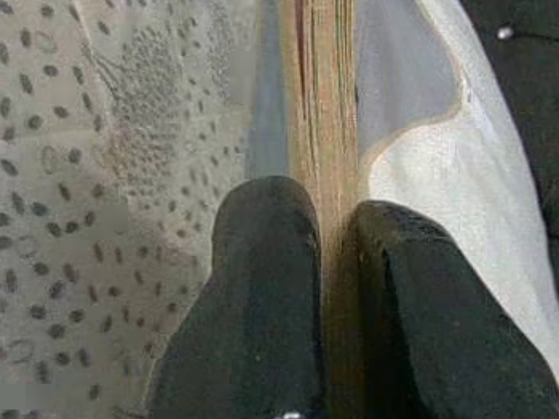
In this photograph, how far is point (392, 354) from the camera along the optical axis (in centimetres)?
7.0

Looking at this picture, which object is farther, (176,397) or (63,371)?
(63,371)

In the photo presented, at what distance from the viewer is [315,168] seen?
107 mm

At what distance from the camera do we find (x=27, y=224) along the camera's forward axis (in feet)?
0.741

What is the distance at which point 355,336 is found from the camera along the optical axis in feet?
0.297

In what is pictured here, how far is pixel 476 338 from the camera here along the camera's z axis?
0.065 metres

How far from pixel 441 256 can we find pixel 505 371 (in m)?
0.016

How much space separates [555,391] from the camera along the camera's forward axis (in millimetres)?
65

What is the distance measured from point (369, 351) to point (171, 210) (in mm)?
243

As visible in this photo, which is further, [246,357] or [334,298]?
[334,298]

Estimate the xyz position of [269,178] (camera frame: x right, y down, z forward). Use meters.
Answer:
(-0.001, -0.004, 0.092)

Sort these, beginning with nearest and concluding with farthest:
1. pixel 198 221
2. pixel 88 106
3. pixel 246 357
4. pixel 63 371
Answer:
pixel 246 357 < pixel 63 371 < pixel 88 106 < pixel 198 221

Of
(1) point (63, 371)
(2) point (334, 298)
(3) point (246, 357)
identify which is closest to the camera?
(3) point (246, 357)

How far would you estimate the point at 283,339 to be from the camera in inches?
2.43

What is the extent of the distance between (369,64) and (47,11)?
24.4 cm

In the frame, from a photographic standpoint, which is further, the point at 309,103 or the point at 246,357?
the point at 309,103

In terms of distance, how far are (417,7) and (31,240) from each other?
354 millimetres

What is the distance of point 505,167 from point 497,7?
0.477m

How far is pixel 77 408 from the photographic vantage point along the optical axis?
234 mm

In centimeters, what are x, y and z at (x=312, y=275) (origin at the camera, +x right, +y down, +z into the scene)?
(0.4, 0.7, 7.1)

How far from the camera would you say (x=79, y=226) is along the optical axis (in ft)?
0.823

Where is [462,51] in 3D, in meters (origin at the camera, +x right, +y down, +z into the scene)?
(0.132, -0.114, 0.461)

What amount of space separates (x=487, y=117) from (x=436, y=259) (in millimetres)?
387
